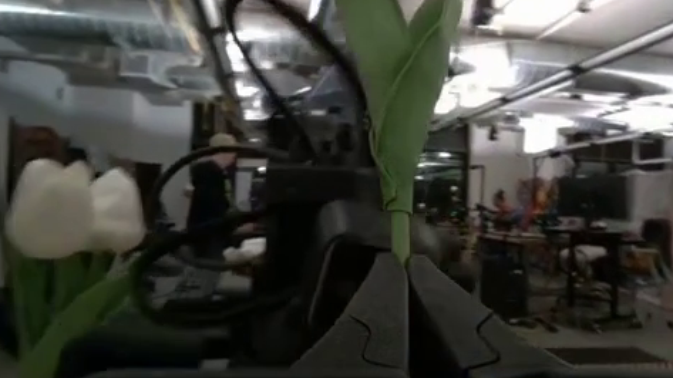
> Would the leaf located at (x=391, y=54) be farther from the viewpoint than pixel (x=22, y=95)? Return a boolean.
false
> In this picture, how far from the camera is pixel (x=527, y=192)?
roughly 535.1 cm
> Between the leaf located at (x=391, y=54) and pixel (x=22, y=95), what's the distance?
roughly 551.3 cm
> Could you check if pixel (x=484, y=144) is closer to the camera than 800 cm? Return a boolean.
true
